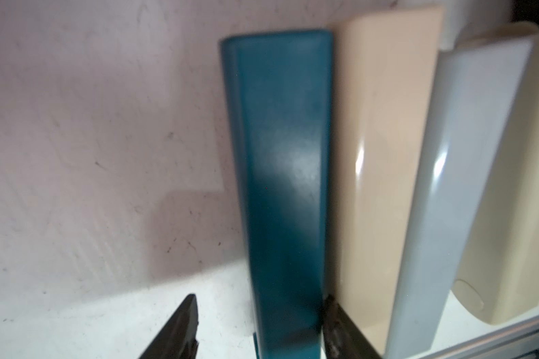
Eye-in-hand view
Find the gripper displacement, left-right and up-down in the camera view, that aligns it with the blue block at <277, 188>. [cm] Just the number. Positive means right and up. -> (0.6, 5.7)
